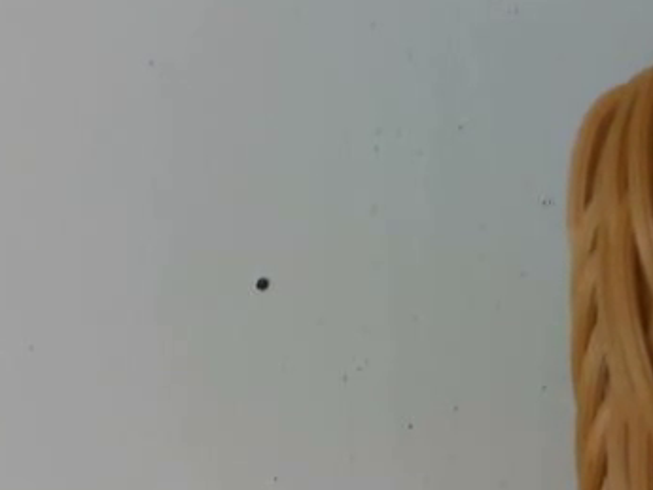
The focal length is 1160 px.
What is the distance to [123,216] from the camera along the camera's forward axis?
20.1 cm

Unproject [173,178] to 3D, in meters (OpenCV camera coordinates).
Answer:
(-0.027, -0.011, 0.205)

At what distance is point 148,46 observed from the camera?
0.206 m

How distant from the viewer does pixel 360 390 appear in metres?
0.211

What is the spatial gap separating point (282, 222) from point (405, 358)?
0.112 ft

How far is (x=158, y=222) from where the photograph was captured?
0.666 ft

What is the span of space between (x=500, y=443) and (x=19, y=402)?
0.287 ft

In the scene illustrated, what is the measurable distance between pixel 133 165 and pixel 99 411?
0.139ft

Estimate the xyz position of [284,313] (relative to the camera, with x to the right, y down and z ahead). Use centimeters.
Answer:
(-0.7, 1.2, 20.8)

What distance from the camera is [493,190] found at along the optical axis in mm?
222

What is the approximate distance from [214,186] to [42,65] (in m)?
0.034

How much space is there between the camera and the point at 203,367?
202mm

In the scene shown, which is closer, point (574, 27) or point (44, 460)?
point (44, 460)

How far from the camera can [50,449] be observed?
0.193 meters

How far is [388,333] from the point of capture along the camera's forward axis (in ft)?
0.701

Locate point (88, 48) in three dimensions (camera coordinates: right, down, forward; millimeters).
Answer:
(-40, -33, 203)

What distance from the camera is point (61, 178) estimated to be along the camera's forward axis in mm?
199

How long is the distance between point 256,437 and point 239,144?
0.171ft
